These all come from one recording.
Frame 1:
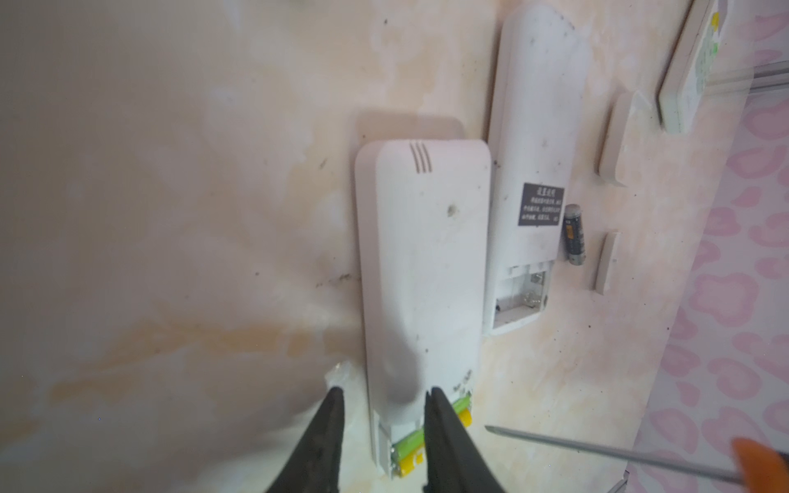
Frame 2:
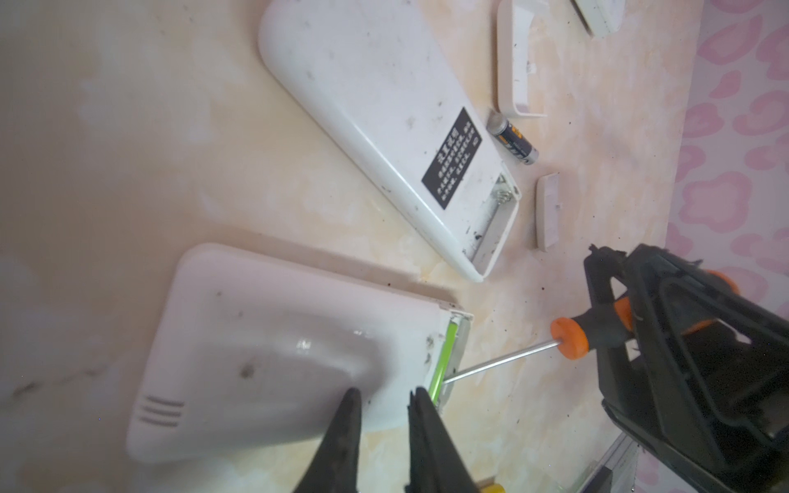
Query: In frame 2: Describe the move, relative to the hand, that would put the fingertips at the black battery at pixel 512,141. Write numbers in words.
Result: seven centimetres right, seven centimetres up, ten centimetres forward
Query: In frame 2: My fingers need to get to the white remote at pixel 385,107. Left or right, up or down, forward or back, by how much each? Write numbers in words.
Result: zero centimetres right, nine centimetres up, four centimetres forward
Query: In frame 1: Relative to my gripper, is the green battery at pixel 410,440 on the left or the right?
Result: right
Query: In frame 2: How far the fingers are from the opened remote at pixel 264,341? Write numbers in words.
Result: four centimetres
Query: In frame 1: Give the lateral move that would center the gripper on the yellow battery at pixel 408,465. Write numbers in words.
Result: one centimetre right
